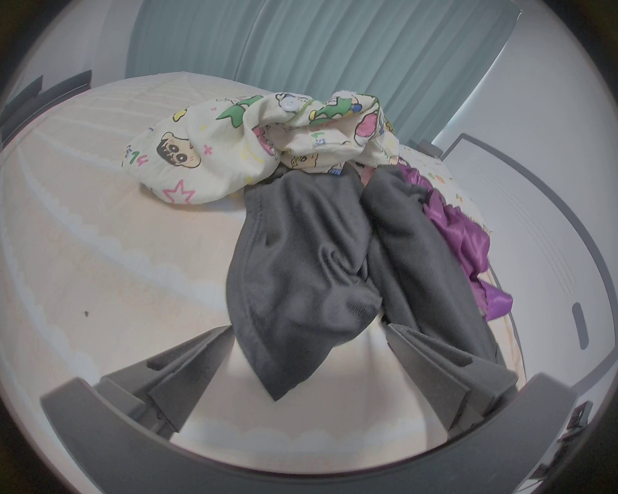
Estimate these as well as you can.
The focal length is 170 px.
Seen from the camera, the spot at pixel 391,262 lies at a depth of 4.9 inches.
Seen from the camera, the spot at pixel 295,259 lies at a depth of 4.3 inches.
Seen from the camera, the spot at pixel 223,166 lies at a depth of 4.4 inches.
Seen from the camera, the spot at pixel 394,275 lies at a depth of 4.8 inches.
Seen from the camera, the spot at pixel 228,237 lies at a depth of 4.7 inches.
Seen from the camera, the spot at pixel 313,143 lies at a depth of 5.4 inches.
